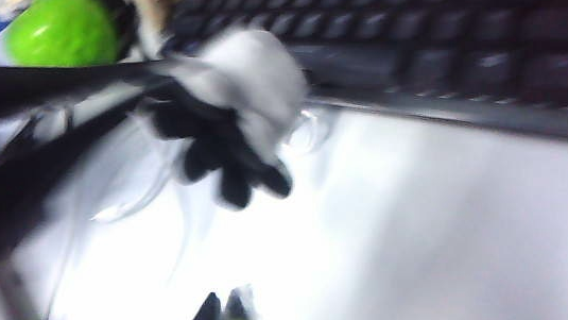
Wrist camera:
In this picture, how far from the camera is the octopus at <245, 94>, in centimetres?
I'd say 18.2 cm.
